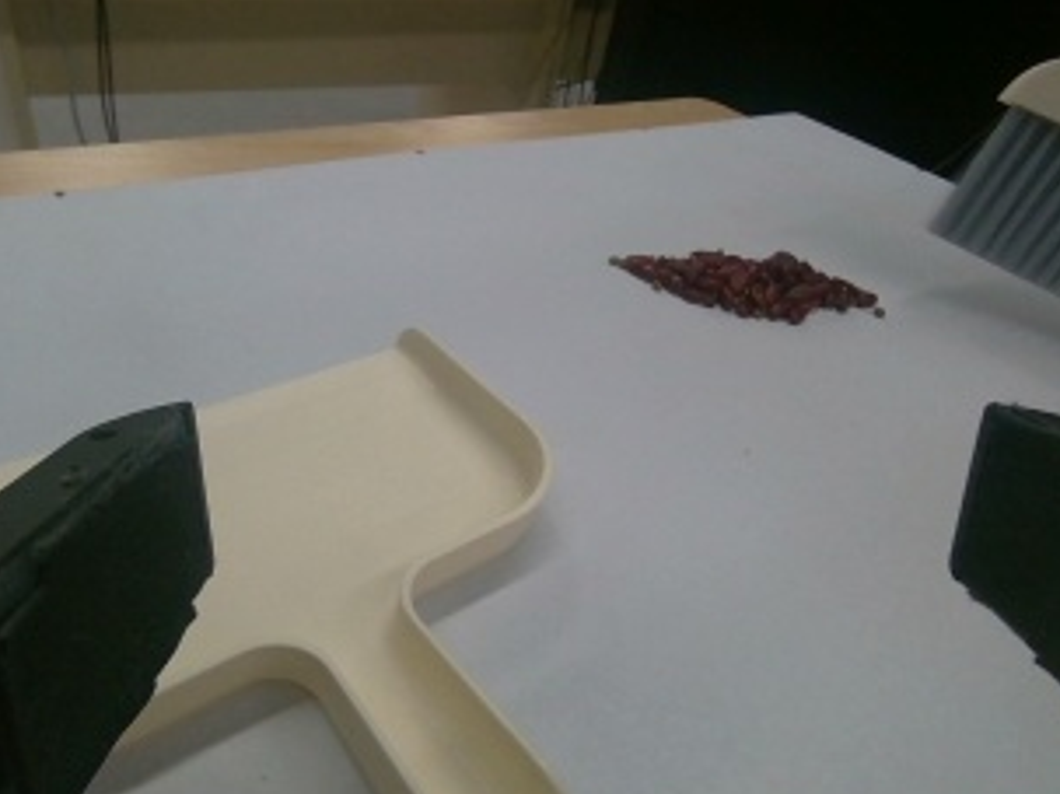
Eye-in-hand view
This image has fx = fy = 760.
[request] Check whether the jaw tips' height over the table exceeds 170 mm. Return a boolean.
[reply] false
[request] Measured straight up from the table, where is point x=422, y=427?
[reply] about 0 mm
